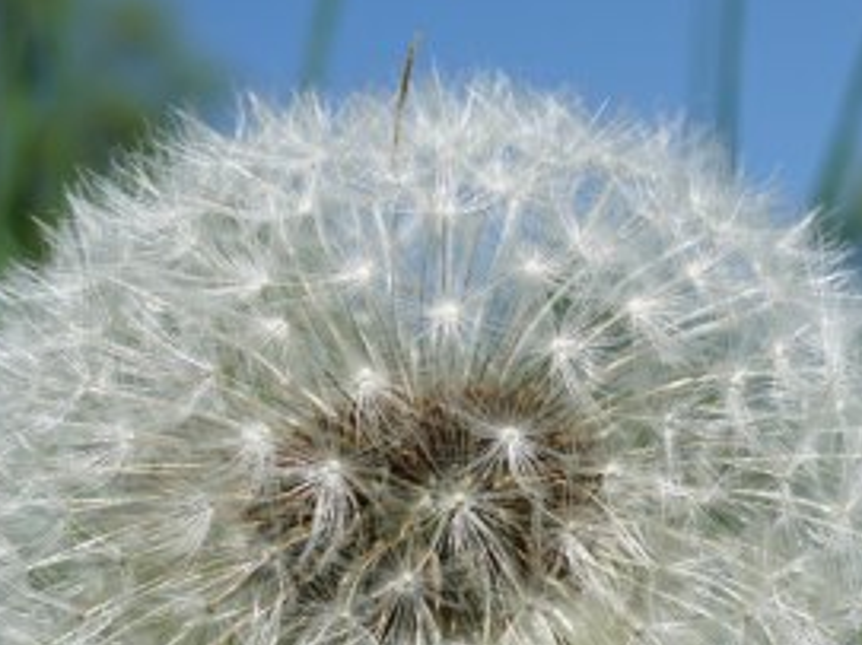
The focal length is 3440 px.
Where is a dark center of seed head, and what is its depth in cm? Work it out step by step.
Pixel: (434, 506)
Edges: (275, 538), (596, 471)
Size in pixels = √((596 - 275)² + (538 - 471)²) = 328 px
Real size ≈ 1.4 cm
Distance from the camera = focal length × real size / size in pixels = 3440 × 1.4 / 328 = 14.7 cm
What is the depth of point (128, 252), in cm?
15.7
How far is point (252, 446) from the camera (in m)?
0.152
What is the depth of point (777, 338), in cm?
15.7
